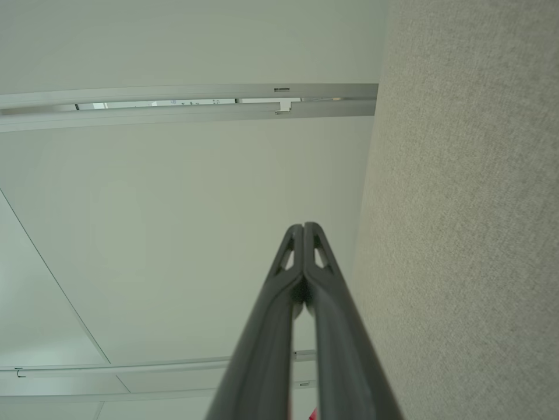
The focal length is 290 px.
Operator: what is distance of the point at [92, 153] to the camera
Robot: 28.5 inches.
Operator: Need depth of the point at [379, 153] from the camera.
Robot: Estimated at 14.3 inches.
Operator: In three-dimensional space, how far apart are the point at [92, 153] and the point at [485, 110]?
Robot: About 31.9 inches apart.
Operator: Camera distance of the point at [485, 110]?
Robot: 6.6 inches or so.
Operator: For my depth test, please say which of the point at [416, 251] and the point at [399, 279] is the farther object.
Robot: Farther: the point at [399, 279]
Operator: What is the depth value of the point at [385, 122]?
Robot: I'd say 13.4 inches.
